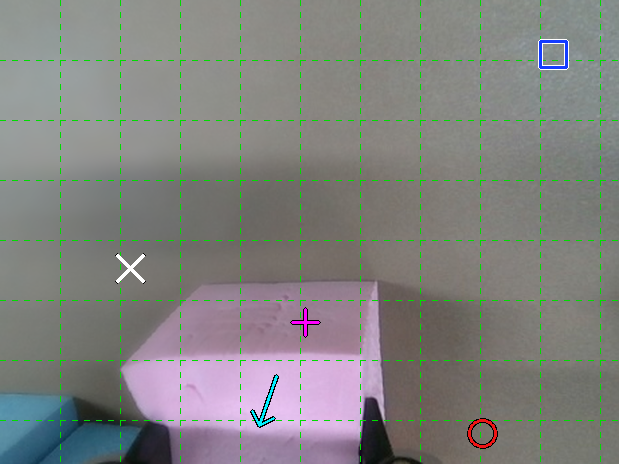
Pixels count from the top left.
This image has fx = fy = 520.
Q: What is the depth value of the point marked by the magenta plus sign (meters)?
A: Approx. 0.142 m
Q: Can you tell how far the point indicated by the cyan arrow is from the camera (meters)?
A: Approx. 0.128 m
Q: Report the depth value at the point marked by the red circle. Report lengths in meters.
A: Approx. 0.181 m
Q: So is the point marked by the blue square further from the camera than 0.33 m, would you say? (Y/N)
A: N
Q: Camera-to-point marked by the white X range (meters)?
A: Approx. 0.195 m
